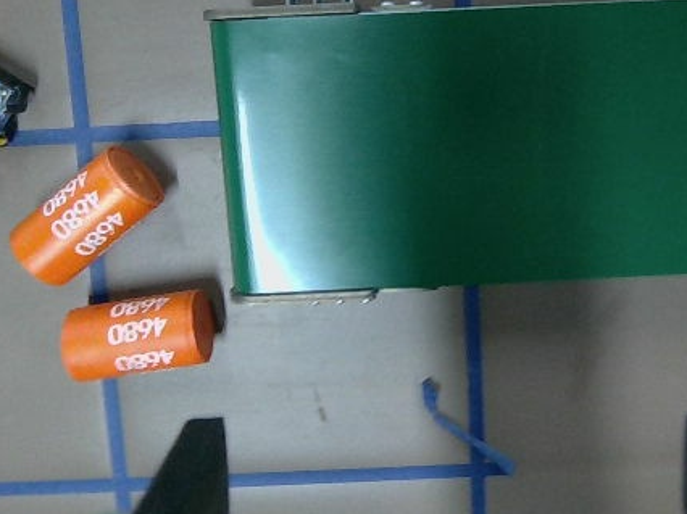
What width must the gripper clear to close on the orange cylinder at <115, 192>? 4.4 centimeters
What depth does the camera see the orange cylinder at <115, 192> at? 42.6 centimeters
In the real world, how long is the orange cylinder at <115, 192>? 8.8 centimeters
